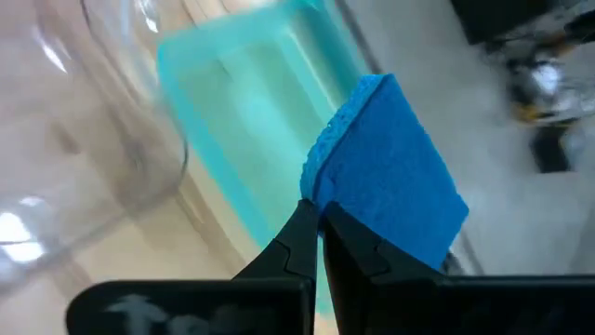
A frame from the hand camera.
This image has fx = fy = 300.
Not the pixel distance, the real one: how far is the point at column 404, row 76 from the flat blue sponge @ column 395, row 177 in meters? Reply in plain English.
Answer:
Taking depth into account, the point at column 404, row 76 and the flat blue sponge @ column 395, row 177 are 1.806 meters apart.
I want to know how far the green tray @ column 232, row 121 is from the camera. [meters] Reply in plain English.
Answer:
From where the picture was taken, the green tray @ column 232, row 121 is about 0.300 meters away.
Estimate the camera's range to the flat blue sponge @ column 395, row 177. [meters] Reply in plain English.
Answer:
The image puts the flat blue sponge @ column 395, row 177 at a depth of 0.139 meters.
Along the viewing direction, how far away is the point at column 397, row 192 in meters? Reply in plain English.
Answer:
The camera sees the point at column 397, row 192 at a depth of 0.140 meters.
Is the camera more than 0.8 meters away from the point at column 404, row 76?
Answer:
yes
